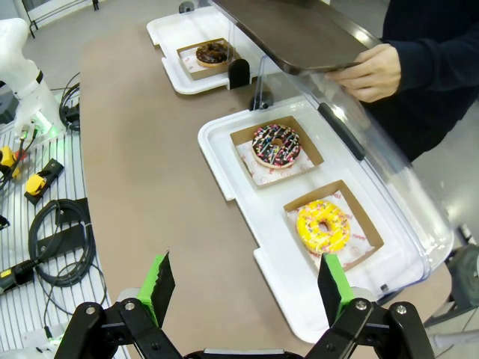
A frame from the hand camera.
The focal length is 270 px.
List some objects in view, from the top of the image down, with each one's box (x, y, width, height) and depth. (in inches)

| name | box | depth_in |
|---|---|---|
| white plastic tray | [147, 7, 117, 88] | 30.2 |
| brown cardboard box | [177, 38, 64, 42] | 25.1 |
| chocolate donut | [196, 43, 32, 24] | 25.9 |
| clear plastic cover | [254, 56, 200, 236] | 10.8 |
| white plastic tray | [198, 96, 240, 247] | 16.2 |
| brown cardboard box | [231, 116, 92, 72] | 21.0 |
| chocolate donut with sprinkles | [252, 124, 49, 45] | 19.9 |
| yellow emergency stop button | [26, 174, 20, 22] | 24.4 |
| brown cardboard box | [284, 180, 100, 91] | 17.0 |
| yellow frosted donut | [296, 200, 54, 55] | 17.1 |

